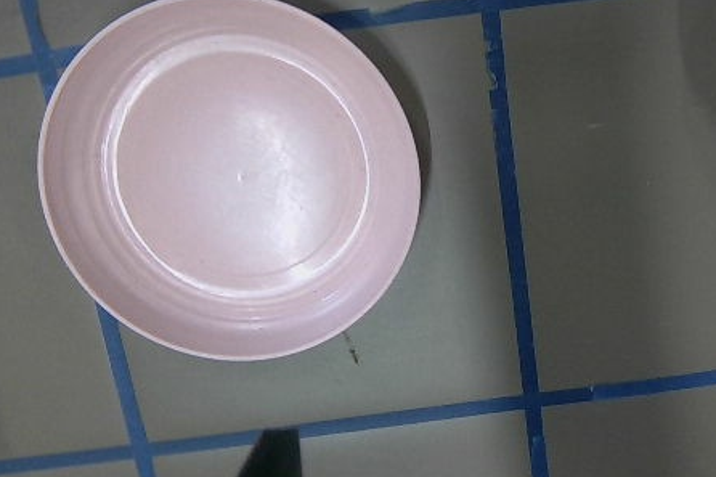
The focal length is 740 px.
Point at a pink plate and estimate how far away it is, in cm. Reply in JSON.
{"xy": [227, 161], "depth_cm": 41.9}
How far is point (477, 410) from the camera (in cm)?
46.2
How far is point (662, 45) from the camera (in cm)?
41.0
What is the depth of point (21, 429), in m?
0.457
